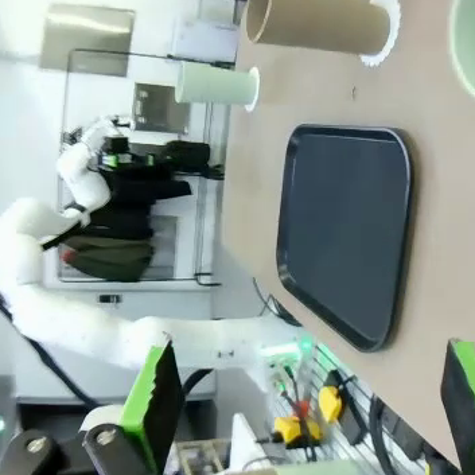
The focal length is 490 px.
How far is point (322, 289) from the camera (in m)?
0.69
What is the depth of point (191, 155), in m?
4.05
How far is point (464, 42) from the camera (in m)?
0.23
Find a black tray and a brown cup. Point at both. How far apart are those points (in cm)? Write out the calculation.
Black tray: pixel (347, 175), depth ≈ 63.7 cm
Brown cup: pixel (291, 12), depth ≈ 49.1 cm
Difference across the image ≈ 17.9 cm
Depth difference = 63.7 - 49.1 = 14.6 cm
Total distance = √(difference across the image² + depth difference²) = √(17.9² + 14.6²) = 23.1 cm
